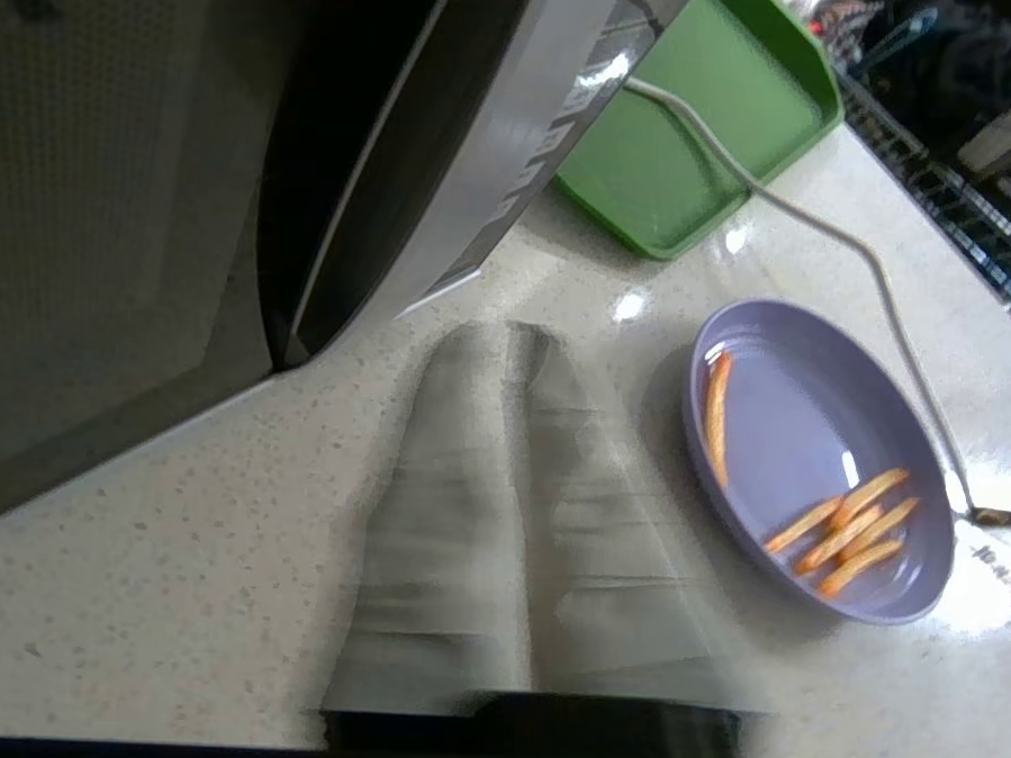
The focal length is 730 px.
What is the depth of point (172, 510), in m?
0.240
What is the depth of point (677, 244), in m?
0.437
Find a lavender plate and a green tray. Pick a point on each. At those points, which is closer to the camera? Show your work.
Lavender plate: at (822, 426), depth ~ 45.5 cm
Green tray: at (737, 57), depth ~ 56.1 cm
Compare the depths: 45.5 < 56.1
Answer: lavender plate
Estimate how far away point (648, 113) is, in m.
0.481
